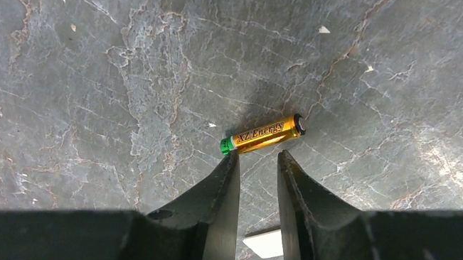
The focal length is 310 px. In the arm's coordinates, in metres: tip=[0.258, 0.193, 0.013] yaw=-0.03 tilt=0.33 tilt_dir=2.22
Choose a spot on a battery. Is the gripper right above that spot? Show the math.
Battery: pixel (285, 129)
Going straight down, the gripper lands at: (260, 153)
Gap right in the image ~ 0.012 m
Gap up in the image ~ 0.016 m
Image right, in the arm's axes = (cos(yaw), sin(yaw)) = (cos(-0.03), sin(-0.03)) = (1.000, -0.030)
Image up, in the arm's axes = (-sin(yaw), cos(yaw)) = (0.030, 1.000)
Move = gap right * image right + gap up * image up = 0.012 * (1.000, -0.030) + 0.016 * (0.030, 1.000) = (0.012, 0.016) m
Goal = tip + move = (0.258, 0.193) + (0.012, 0.016) = (0.270, 0.209) m
Distance to move = sqrt(0.012**2 + 0.016**2) = 0.02000 m
Lined up (within 0.02 m)? 0.02000 >= 0.02, so no
